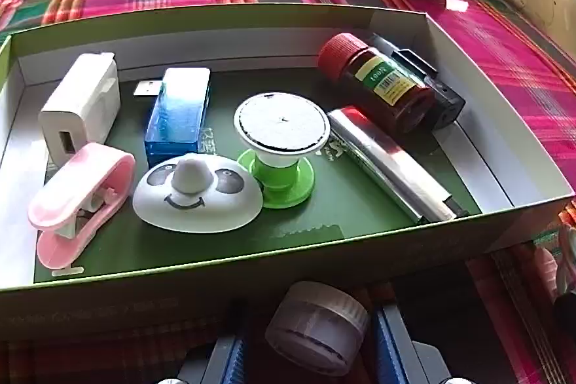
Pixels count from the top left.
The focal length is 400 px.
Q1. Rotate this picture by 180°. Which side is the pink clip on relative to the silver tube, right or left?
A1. right

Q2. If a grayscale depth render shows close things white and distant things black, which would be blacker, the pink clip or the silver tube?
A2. the silver tube

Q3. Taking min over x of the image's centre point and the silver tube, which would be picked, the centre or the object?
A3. the centre

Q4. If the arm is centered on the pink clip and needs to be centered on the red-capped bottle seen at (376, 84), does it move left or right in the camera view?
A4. right

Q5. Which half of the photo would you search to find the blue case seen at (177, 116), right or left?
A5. left

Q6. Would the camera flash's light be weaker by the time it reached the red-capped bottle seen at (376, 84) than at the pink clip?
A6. yes

